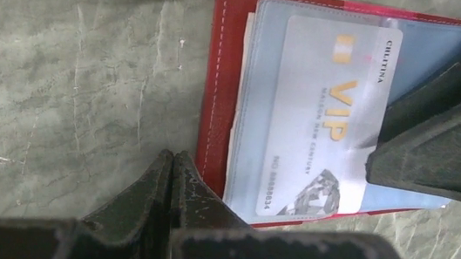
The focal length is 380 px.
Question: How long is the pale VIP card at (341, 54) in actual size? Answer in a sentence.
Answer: The estimate for the length of the pale VIP card at (341, 54) is 9 centimetres.

